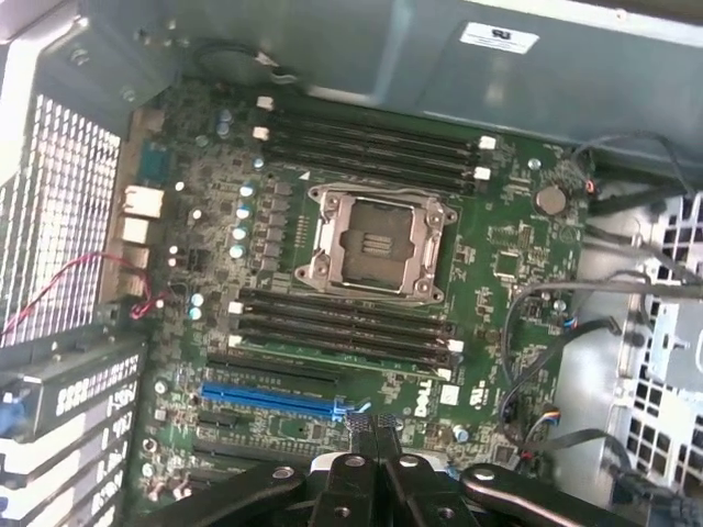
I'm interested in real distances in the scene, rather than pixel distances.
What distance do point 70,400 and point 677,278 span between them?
380 mm

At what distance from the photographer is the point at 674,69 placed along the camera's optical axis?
0.193 m

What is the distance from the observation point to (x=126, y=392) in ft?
0.910

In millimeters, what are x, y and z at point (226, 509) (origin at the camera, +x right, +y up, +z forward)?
(-23, -44, 78)

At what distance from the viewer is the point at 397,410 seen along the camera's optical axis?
30.5 cm

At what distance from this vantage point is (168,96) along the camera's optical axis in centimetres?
29.6

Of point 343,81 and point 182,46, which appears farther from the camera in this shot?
point 343,81

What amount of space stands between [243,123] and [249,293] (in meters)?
0.117

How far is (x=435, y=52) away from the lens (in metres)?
0.213

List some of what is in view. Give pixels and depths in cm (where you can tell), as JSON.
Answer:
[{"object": "thin green strip", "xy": [343, 357]}, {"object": "bare processor socket", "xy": [377, 243], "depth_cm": 29.9}, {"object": "motherboard", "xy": [505, 247], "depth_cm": 30.5}]

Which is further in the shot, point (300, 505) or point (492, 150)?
point (492, 150)

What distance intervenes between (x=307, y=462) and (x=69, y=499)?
14.1cm

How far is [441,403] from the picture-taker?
0.306 metres

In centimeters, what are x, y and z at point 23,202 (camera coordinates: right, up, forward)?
(-14.3, 2.9, 18.7)

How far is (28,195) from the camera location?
0.619ft

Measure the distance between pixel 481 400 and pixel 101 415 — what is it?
0.245m

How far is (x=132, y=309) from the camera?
0.290m

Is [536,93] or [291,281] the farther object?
[291,281]
